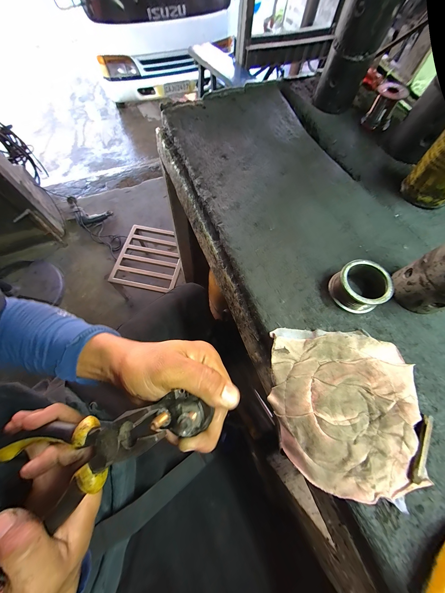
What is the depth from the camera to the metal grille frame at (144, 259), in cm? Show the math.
Edge pixels: (118, 254), (181, 267)
Physical span parallel to the image plane ≈ 31.2 cm
Span in pixels = √((181 − 118)² + (267 − 254)²) = 64 px
Focal length ≈ 210 px
Distance = focal length × physical span / span in pixels = 210 × 31.2 / 64 = 102.4 cm
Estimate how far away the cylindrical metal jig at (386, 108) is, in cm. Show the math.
Edge pixels: (398, 83), (368, 129)
Physical span parallel to the image plane ≈ 10.7 cm
Span in pixels = √((398 − 368)² + (129 − 83)²) = 55 px
Distance = focal length × physical span / span in pixels = 210 × 10.7 / 55 = 40.9 cm
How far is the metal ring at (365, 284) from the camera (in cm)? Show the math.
Edge pixels: (327, 287), (393, 288)
Physical span parallel to the image plane ≈ 8.5 cm
Span in pixels = √((393 − 327)² + (288 − 287)²) = 66 px
Distance = focal length × physical span / span in pixels = 210 × 8.5 / 66 = 27.0 cm
